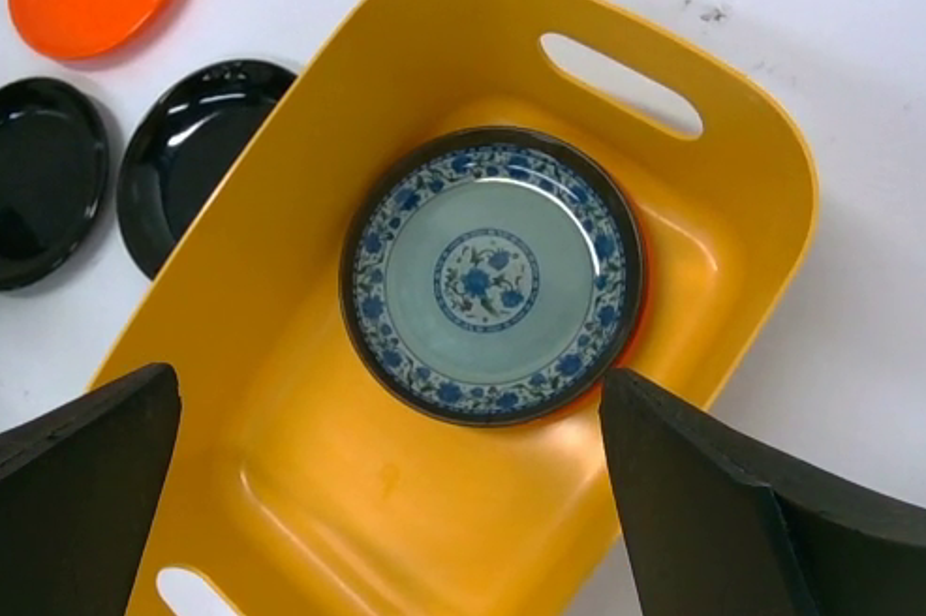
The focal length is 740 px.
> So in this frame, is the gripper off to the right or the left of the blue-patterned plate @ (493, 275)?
left
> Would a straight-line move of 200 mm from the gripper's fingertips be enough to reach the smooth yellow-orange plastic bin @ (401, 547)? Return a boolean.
False
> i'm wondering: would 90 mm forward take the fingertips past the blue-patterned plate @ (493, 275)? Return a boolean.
False
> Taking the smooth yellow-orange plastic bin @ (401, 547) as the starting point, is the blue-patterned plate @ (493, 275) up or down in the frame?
up
